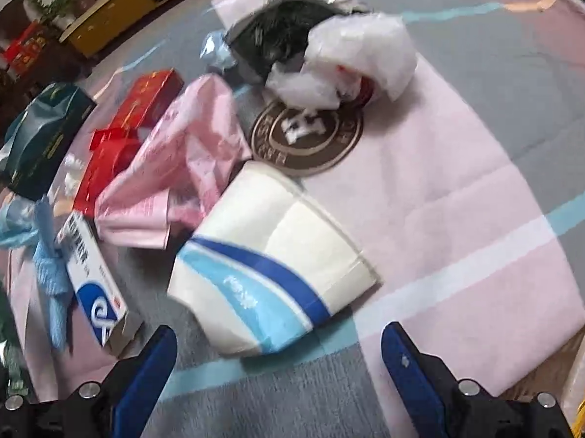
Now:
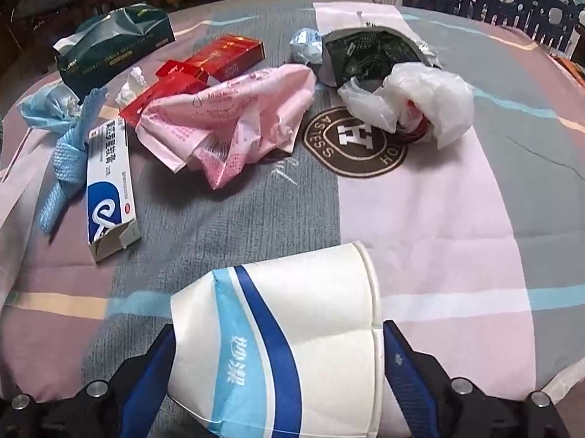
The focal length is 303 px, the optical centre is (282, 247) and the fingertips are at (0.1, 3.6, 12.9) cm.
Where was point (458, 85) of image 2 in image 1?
[384, 24]
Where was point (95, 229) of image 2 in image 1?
[99, 332]
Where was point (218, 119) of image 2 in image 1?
[166, 174]
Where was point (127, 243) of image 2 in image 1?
[133, 333]
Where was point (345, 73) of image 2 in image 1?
[265, 62]
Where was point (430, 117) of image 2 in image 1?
[369, 73]
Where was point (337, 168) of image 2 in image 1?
[298, 169]
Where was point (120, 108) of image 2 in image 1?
[72, 200]
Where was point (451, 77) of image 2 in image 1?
[373, 18]
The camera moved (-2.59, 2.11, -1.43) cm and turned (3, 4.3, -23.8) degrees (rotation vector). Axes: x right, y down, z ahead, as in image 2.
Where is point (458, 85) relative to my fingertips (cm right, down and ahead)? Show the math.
Match in image 1: (384, 24)
Lens distortion: too large to triangulate
Depth ≈ 15.9 cm
Right of the camera ≈ 12.1 cm
Down from the camera ≈ -11.0 cm
From the fingertips = (right, down, depth) - fingertips = (12.1, -11.0, 15.9) - (0.1, 3.6, 12.9) = (12.0, -14.6, 3.0) cm
Between the fingers? no
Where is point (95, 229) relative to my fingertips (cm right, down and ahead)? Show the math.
Match in image 1: (99, 332)
Lens distortion: too large to triangulate
Depth ≈ 17.7 cm
Right of the camera ≈ -12.7 cm
Down from the camera ≈ -1.2 cm
From the fingertips = (right, down, depth) - fingertips = (-12.7, -1.2, 17.7) - (0.1, 3.6, 12.9) = (-12.8, -4.8, 4.8) cm
Between the fingers? no
